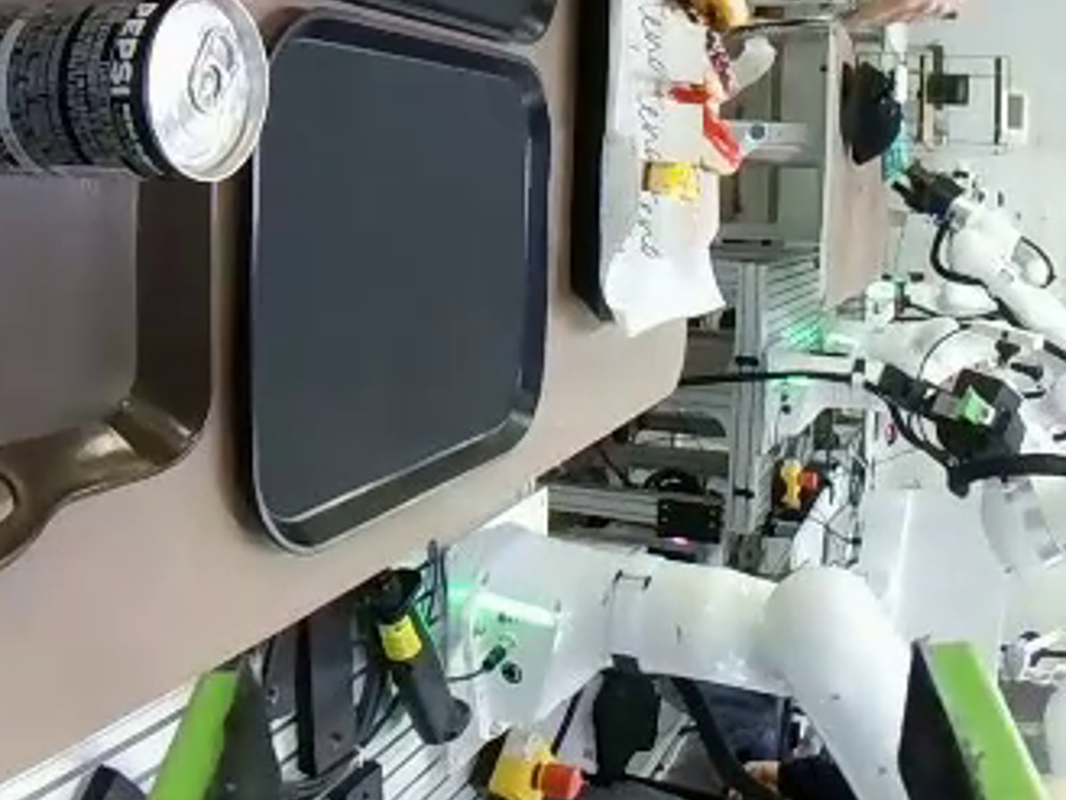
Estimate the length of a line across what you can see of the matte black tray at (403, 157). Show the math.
True size ≈ 26.7 cm
Edge pixels: (390, 508), (401, 29)
Size in the image = √((401 − 390)² + (508 − 29)²) = 479 px
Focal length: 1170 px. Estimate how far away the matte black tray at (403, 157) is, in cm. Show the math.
Depth = focal length × true size / size in the image = 1170 × 26.7 / 479 = 65.2 cm
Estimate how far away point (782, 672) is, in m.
1.048
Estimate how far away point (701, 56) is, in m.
0.975
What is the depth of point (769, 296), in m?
3.125
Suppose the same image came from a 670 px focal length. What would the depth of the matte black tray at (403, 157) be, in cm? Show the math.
Depth = focal length × true size / size in the image = 670 × 26.7 / 479 = 37.3 cm
